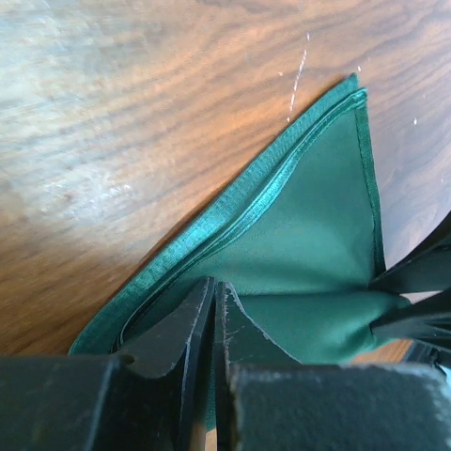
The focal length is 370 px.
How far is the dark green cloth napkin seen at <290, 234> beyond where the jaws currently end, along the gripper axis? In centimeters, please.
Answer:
Approximately 4.4 cm.
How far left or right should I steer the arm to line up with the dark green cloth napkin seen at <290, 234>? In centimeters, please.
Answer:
Should be 3.7 cm to the right.
